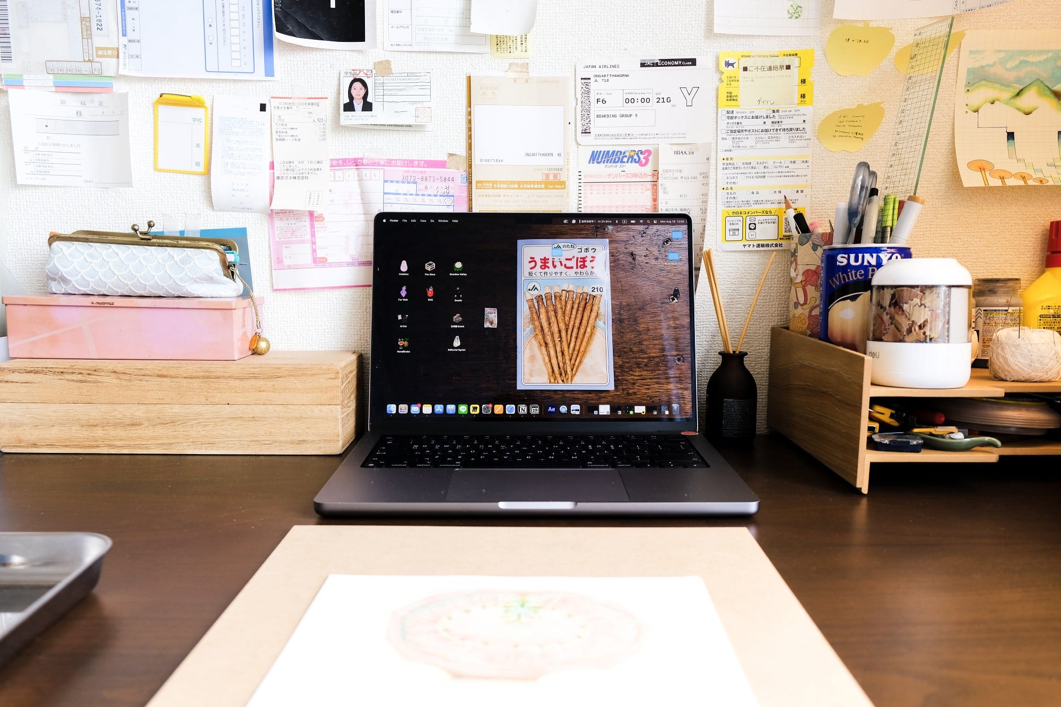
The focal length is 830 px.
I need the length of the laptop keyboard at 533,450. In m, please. 0.288m
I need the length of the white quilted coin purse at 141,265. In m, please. 0.175m
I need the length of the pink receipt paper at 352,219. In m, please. 0.206m
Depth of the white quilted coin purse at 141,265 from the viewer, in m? 0.776m
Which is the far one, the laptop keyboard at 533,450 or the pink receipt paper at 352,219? The pink receipt paper
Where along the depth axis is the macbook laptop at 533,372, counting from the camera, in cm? 78.6cm
